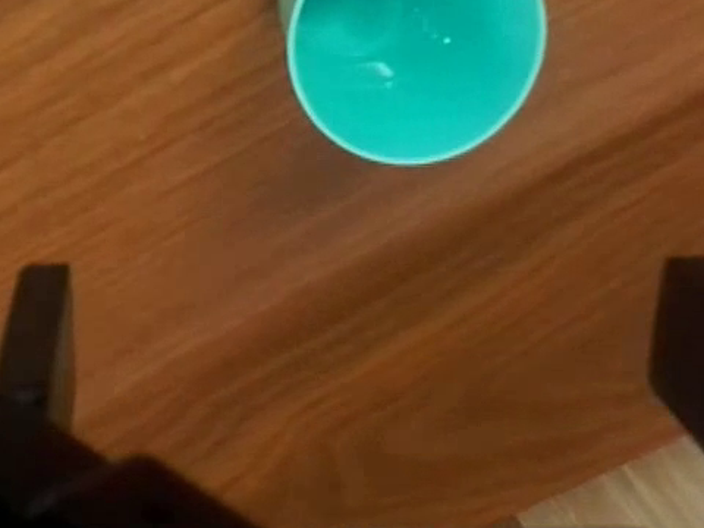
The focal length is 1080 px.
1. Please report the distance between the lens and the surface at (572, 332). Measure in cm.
It's 31.8 cm away.
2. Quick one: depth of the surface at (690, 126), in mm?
Roughly 299 mm.
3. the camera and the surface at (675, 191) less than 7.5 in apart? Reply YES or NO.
NO.
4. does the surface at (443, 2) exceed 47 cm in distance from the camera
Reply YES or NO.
NO.
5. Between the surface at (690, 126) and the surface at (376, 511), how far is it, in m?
Best guess: 0.141 m.
